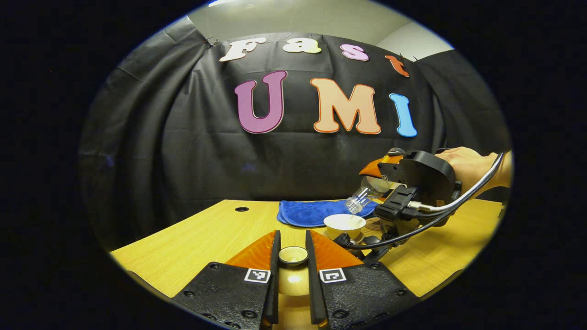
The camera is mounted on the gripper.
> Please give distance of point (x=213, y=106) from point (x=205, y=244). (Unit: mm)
About 659 mm, straight-line.
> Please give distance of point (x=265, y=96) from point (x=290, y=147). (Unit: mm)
About 278 mm, straight-line.
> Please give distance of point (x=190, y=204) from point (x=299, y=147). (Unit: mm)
About 574 mm, straight-line.
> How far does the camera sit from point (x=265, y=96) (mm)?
Around 551 mm.
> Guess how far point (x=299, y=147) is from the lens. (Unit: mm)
It's roughly 606 mm from the lens.
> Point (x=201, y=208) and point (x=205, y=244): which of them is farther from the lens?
It would be point (x=201, y=208).
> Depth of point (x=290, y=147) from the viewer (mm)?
Close to 607 mm.
